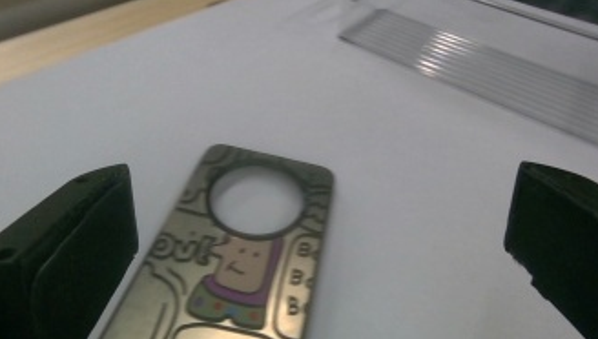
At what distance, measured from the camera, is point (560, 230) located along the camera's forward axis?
2.89 inches

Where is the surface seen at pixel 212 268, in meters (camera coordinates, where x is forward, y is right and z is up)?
(0.182, -0.040, -0.045)

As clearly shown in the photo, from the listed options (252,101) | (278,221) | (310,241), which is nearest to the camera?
(310,241)

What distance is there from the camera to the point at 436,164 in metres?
0.264

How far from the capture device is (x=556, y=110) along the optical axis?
319 millimetres

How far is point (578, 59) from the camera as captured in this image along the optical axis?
387 mm

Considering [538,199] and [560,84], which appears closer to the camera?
[538,199]

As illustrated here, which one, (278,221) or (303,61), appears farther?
(303,61)

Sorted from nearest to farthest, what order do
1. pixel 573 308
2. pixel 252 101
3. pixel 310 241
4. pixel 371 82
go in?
pixel 573 308, pixel 310 241, pixel 252 101, pixel 371 82

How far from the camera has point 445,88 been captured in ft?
1.085

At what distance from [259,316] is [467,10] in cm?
42.2

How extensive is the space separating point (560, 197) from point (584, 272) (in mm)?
13

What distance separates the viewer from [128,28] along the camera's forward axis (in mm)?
392

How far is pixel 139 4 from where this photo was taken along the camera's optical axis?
0.427m

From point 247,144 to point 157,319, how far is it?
0.126 metres

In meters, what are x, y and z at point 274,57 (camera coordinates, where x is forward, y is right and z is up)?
(0.338, -0.022, 0.097)

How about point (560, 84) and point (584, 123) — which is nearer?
point (584, 123)

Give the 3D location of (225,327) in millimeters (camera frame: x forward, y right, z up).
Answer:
(164, -31, -65)

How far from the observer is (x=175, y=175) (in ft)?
0.766

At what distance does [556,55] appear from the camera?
1.276ft

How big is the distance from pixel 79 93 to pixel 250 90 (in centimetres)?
12.4

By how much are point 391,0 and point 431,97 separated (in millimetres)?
182

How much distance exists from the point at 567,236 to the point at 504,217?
18.3 centimetres
